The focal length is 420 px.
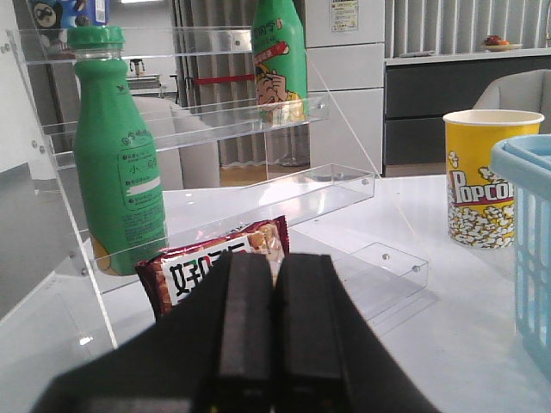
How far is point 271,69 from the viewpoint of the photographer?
51.4 cm

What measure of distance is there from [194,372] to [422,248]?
0.583 metres

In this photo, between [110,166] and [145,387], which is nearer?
[145,387]

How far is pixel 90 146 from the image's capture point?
34.0cm

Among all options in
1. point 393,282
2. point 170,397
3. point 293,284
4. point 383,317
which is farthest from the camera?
point 393,282

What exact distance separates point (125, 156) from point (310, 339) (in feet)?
0.979

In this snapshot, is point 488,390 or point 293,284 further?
point 488,390

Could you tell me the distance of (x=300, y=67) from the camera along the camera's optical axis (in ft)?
1.734

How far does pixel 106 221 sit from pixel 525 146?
14.77 inches

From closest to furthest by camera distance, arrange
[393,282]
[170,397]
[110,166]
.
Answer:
1. [170,397]
2. [110,166]
3. [393,282]

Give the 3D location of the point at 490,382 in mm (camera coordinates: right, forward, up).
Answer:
(180, 358, -164)

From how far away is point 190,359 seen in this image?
7.0 centimetres

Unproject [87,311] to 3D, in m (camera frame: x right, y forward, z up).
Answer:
(-0.222, 0.500, -0.145)

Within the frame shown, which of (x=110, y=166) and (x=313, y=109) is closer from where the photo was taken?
(x=110, y=166)

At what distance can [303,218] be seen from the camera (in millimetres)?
473

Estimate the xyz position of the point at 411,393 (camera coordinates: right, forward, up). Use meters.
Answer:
(0.021, 0.068, -0.033)

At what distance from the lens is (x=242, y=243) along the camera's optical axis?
37.3 cm

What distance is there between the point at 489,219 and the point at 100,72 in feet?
1.649

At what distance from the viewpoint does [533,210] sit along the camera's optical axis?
337mm

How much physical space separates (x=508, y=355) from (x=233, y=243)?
0.269 m

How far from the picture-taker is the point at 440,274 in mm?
531

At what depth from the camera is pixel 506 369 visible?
371 millimetres

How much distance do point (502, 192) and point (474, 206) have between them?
3.8 centimetres
